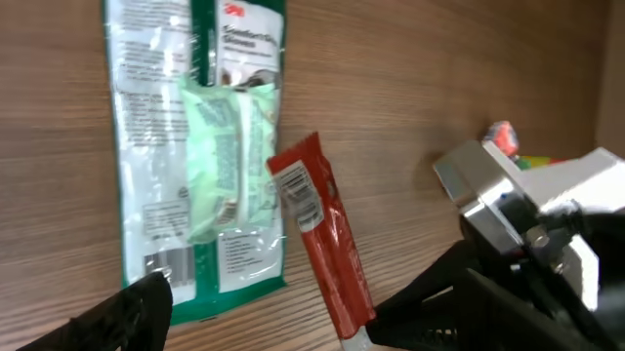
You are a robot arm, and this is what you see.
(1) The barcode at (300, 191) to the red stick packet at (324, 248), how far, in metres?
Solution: 0.034
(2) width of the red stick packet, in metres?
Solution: 0.026
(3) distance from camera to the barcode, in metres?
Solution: 0.152
